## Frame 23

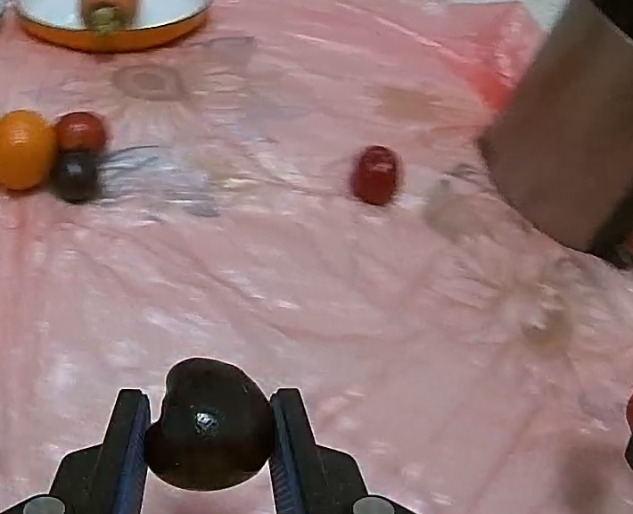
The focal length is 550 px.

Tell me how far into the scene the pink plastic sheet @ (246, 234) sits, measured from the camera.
I'd estimate 286 millimeters.
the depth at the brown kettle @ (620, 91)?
About 307 millimeters from the camera.
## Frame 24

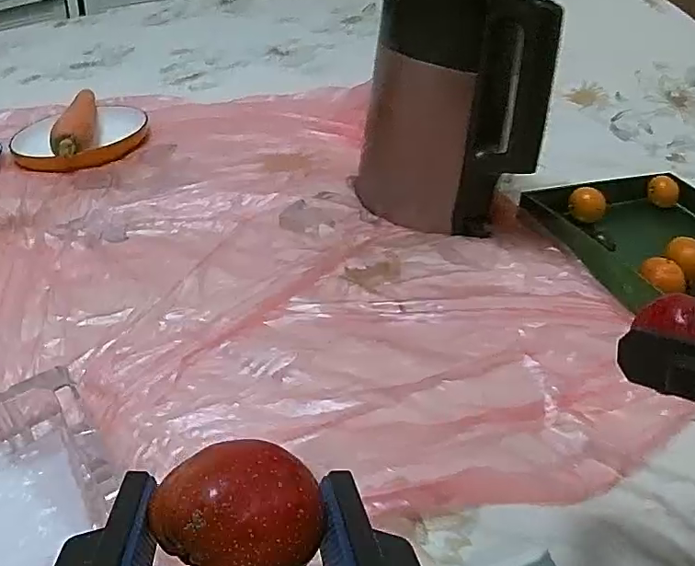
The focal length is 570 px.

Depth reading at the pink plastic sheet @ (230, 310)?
About 371 millimeters.
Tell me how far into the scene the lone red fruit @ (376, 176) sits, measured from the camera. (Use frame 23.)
Roughly 322 millimeters.
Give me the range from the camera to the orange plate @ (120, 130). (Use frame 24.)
Close to 630 millimeters.
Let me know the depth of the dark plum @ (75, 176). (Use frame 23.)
Its depth is about 268 millimeters.
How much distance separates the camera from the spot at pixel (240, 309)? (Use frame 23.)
About 254 millimeters.
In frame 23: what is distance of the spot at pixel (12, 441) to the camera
The camera is 184 millimeters from the spot at pixel (12, 441).
